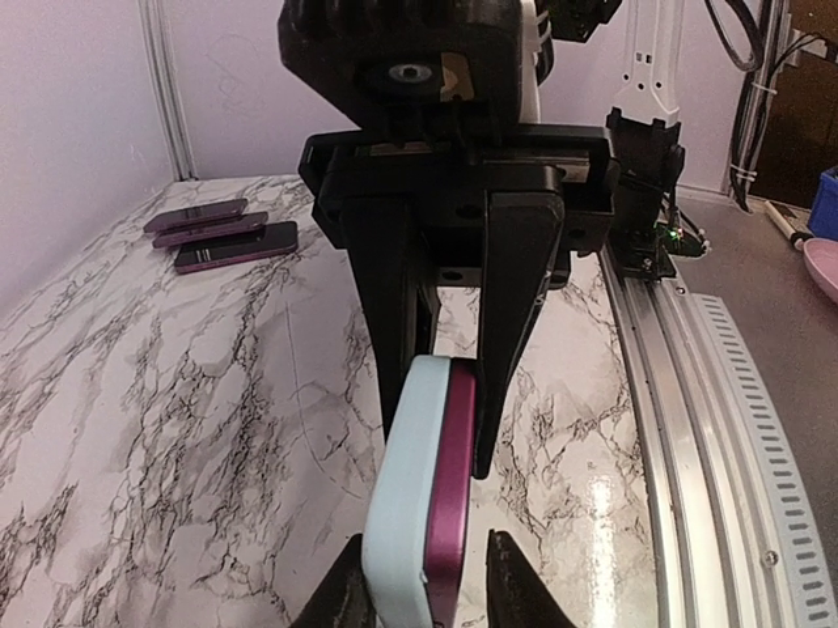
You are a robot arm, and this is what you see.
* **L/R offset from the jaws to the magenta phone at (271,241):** left: 0.18 metres
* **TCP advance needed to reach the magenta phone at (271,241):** 0.40 metres
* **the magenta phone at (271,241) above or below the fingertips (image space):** above
